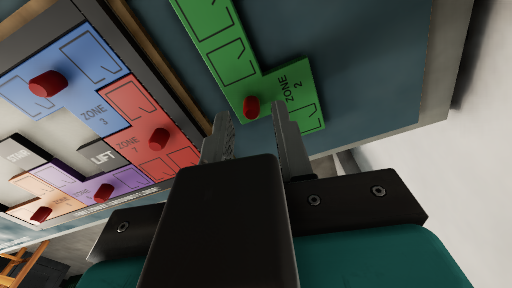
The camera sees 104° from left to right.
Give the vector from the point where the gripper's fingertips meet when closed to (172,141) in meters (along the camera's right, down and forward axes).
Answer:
(-0.076, 0.019, 0.034)

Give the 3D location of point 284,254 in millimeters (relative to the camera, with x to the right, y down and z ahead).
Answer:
(5, 21, 38)

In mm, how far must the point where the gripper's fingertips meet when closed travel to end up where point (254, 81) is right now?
29

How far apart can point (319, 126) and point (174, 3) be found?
0.483 feet

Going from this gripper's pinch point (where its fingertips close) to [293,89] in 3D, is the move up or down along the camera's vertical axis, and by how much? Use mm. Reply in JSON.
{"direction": "up", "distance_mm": 23}

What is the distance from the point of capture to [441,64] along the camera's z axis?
0.18 metres

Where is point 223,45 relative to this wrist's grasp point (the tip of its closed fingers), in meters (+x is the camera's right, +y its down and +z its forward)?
(-0.020, -0.048, -0.015)

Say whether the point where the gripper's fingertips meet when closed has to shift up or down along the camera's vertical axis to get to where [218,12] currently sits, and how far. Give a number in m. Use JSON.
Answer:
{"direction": "up", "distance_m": 0.063}

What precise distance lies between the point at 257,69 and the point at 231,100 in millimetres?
34

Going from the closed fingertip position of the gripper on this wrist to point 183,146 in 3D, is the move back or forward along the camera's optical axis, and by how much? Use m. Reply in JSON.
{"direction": "forward", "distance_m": 0.039}

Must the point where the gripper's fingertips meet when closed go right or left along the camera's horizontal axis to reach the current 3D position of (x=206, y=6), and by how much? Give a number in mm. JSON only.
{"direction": "left", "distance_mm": 28}

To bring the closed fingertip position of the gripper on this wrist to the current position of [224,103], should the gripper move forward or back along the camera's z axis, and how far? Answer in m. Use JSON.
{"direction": "forward", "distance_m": 0.025}

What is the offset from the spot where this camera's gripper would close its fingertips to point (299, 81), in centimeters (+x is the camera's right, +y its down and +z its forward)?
(3.8, -2.9, 0.4)

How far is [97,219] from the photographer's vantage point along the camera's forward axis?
12.03 inches

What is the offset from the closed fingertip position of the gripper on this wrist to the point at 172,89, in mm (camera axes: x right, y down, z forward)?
(-66, -24, 9)

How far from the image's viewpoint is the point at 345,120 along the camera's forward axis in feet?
0.65

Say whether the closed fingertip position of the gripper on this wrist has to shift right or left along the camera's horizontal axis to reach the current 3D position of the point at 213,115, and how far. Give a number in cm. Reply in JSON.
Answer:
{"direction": "left", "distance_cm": 3.7}

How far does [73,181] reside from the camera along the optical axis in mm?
226

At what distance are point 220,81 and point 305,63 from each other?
2.63 inches

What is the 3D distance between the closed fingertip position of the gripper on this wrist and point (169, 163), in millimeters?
110
